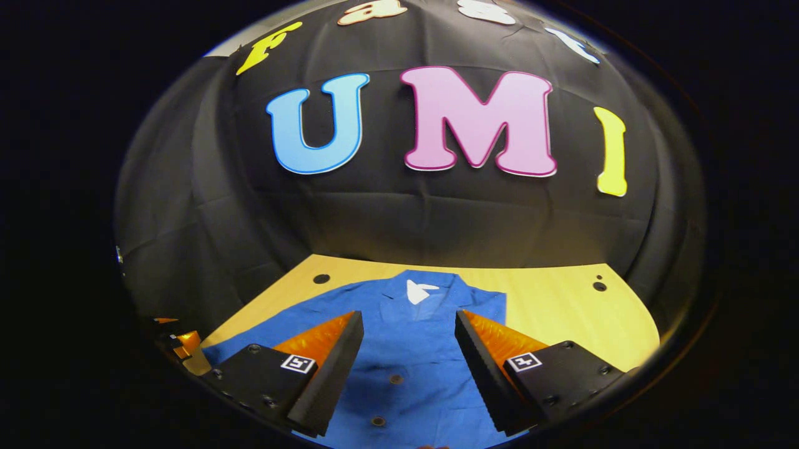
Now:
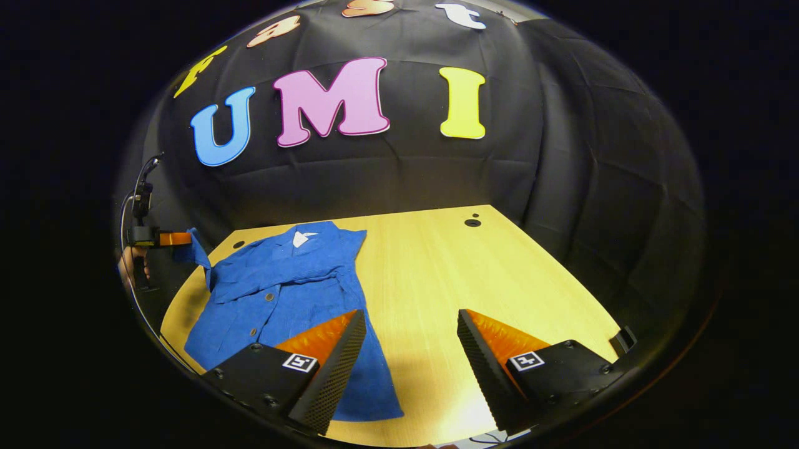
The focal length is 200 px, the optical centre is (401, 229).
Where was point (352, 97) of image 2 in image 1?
[518, 122]
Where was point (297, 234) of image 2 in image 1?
[410, 284]
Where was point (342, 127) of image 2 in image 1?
[501, 160]
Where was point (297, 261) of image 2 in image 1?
[425, 330]
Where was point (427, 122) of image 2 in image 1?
[588, 172]
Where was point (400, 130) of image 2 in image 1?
[560, 177]
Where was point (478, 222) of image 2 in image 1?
[604, 286]
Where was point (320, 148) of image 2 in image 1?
[464, 181]
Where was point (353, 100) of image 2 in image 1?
[518, 126]
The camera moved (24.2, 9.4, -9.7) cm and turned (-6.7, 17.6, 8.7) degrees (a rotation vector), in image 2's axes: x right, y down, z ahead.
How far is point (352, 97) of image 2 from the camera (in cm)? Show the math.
In image 1: (518, 122)
Lens distortion: too large to triangulate
Depth ≈ 44.0 cm
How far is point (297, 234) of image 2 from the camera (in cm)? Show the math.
In image 1: (410, 284)
Lens distortion: too large to triangulate
Depth ≈ 61.9 cm
